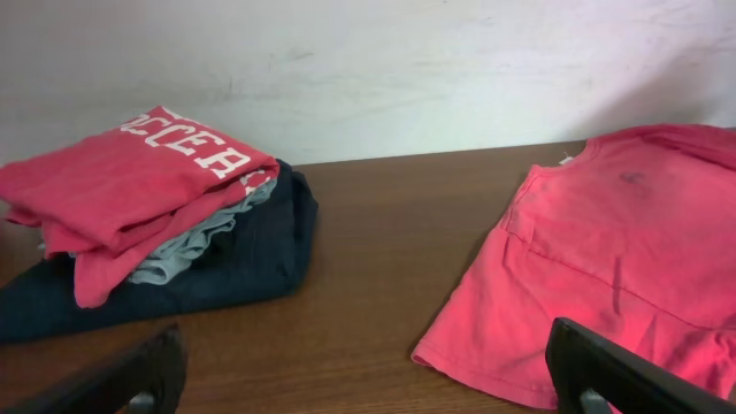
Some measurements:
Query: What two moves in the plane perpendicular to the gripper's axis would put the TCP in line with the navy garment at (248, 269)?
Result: Left by 108 mm / down by 126 mm
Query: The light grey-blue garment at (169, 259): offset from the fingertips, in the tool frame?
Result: Left by 170 mm / down by 107 mm / forward by 194 mm
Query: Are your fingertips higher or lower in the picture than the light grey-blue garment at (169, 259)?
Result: Lower
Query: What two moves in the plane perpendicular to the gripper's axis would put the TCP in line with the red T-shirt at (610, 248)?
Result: Right by 248 mm / down by 134 mm
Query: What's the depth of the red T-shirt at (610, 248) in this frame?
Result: 381 mm
